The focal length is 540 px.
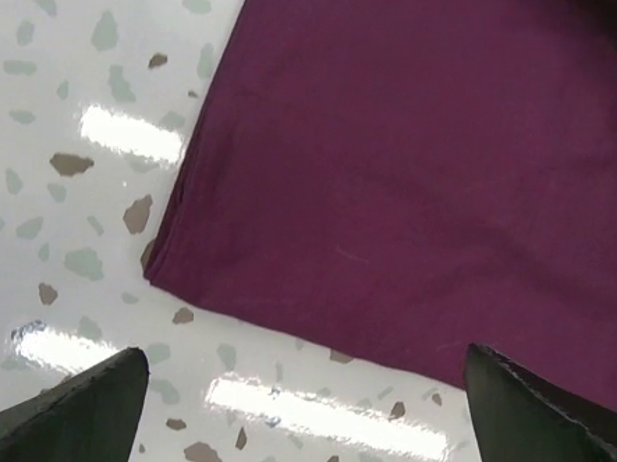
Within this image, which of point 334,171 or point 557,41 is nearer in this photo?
point 334,171

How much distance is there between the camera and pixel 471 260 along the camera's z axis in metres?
0.313

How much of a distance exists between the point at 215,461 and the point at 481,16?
11.45 inches

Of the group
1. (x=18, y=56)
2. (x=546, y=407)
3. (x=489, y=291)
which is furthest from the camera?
(x=489, y=291)

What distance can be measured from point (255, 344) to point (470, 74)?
0.195m

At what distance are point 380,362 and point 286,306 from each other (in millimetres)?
64

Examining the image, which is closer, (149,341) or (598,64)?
(149,341)

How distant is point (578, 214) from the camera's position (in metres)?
0.326

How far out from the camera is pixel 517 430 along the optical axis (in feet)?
0.346

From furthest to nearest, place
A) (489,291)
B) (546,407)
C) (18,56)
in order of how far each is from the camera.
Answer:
1. (489,291)
2. (18,56)
3. (546,407)

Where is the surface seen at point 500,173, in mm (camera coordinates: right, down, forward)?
(113, -34, 316)

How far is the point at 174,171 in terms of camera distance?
28.4 centimetres

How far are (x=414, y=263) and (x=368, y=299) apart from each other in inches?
1.33

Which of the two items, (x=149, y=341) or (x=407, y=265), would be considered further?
(x=407, y=265)

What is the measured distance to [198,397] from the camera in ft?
0.941

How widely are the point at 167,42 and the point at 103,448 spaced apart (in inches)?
8.64

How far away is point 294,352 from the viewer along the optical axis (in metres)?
0.296

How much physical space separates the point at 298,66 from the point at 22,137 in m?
0.141

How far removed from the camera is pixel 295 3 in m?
0.294

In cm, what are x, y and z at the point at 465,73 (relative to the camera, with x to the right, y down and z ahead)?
(9.0, -9.0, 31.2)

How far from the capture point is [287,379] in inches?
11.63

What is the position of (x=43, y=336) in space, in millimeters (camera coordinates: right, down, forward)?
(-132, 53, 273)

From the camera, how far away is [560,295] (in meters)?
0.325
